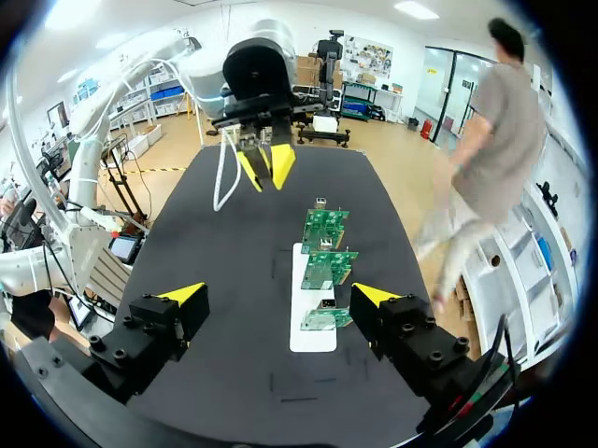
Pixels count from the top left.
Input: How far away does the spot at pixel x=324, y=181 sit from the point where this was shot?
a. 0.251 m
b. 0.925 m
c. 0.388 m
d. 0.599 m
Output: d. 0.599 m
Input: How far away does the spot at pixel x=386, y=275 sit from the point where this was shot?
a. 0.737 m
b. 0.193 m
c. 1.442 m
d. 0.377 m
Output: d. 0.377 m
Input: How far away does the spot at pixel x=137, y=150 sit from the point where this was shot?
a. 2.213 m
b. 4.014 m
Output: a. 2.213 m
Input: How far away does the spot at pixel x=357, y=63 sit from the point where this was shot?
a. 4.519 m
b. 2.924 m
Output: b. 2.924 m
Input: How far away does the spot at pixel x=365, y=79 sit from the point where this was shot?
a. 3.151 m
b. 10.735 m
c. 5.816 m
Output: a. 3.151 m
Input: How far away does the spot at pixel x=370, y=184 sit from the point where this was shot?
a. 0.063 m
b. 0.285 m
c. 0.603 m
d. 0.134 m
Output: c. 0.603 m
